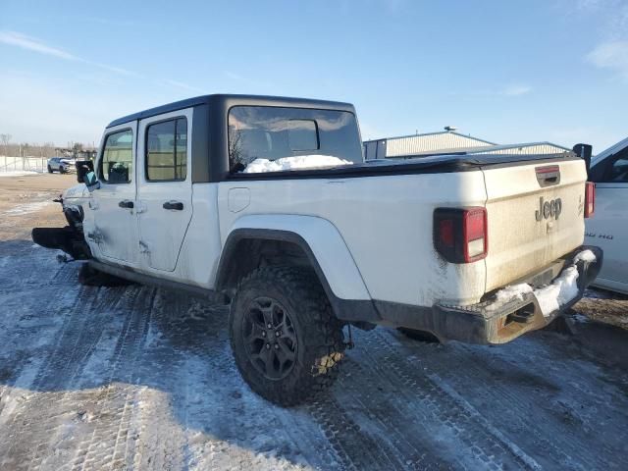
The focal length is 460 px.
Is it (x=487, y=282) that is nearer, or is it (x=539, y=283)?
(x=487, y=282)

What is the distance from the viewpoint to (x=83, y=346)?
398cm

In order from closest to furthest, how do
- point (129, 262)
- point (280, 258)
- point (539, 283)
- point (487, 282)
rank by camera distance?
point (487, 282) < point (539, 283) < point (280, 258) < point (129, 262)

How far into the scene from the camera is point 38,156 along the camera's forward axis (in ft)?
253

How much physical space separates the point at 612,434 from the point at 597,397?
17.7 inches

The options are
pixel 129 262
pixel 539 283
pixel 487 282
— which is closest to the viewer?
pixel 487 282

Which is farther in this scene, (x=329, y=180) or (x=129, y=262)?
(x=129, y=262)

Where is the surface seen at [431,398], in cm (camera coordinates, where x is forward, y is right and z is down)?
(315, 80, 111)

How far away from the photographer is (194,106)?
3.53 metres

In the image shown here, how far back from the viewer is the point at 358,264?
2.55 meters

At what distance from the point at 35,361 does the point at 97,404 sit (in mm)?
1024

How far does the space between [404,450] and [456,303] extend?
0.96 m

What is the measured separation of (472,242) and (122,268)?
3636mm

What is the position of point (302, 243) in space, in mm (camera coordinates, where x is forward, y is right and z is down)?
(2730, -67, 49)

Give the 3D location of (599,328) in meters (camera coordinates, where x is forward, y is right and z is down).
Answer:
(4.46, 2.75, 0.89)

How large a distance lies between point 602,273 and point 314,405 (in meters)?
2.99

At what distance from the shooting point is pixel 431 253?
2266 millimetres

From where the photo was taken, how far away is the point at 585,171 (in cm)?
337

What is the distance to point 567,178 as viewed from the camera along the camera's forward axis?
3.07 meters

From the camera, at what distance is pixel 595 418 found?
2.93 meters

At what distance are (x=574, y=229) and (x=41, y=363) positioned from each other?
4173 millimetres

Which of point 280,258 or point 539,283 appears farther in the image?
point 280,258

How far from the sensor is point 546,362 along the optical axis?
3.71m
